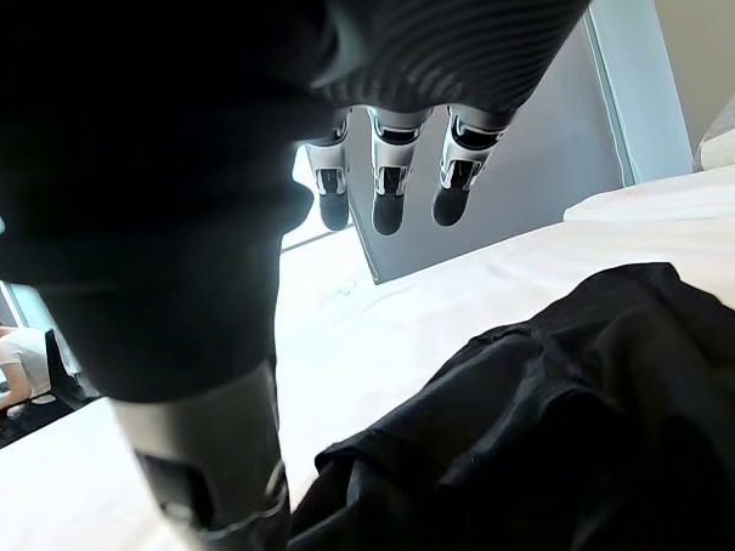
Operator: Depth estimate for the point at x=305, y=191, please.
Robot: It's roughly 0.067 m from the lens.
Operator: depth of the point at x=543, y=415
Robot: Somewhere near 0.169 m.
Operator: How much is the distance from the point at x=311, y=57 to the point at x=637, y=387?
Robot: 0.202 m
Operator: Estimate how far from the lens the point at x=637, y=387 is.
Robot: It's about 0.177 m away.
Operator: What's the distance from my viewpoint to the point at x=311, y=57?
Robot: Its depth is about 0.057 m.
